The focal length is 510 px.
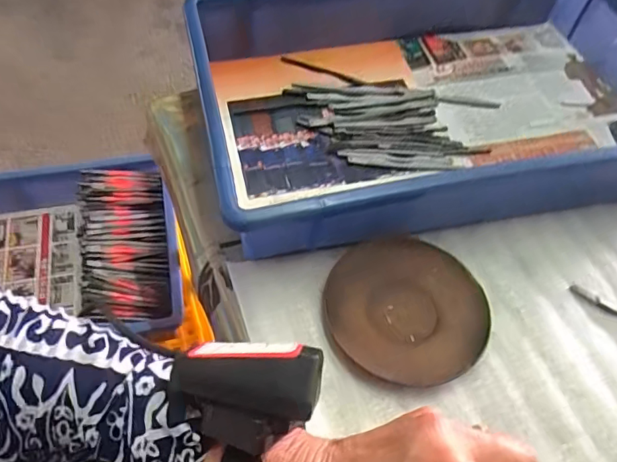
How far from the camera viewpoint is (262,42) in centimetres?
53.7

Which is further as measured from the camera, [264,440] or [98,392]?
[98,392]

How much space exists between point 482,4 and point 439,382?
42.0cm

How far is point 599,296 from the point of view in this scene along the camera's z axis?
40.3 centimetres

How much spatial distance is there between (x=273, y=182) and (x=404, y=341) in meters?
0.178

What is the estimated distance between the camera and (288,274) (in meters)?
0.394

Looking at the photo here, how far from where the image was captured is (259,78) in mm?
528

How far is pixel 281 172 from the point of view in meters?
0.458

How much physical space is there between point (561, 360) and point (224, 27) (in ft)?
1.372

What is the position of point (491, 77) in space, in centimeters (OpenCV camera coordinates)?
(18.8, -15.9, 55.4)

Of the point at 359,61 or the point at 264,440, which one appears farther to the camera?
the point at 359,61

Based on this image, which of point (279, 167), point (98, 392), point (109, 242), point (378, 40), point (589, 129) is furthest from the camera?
point (109, 242)

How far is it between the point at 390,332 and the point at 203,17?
345 mm

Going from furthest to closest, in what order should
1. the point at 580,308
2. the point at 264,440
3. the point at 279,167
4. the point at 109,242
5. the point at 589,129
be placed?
the point at 109,242
the point at 589,129
the point at 279,167
the point at 580,308
the point at 264,440

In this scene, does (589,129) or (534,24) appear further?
(534,24)

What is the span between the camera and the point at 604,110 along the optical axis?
1.739 feet

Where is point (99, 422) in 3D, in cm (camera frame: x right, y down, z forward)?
(-10.8, 9.9, 25.1)

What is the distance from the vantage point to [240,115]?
0.498m

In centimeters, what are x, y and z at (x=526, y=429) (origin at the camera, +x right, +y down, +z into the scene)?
(14.0, 13.0, 34.0)

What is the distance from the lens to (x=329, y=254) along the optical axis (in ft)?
1.334

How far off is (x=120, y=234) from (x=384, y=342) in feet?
1.453

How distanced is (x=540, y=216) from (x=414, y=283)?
0.449ft

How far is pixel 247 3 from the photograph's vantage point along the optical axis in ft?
1.617
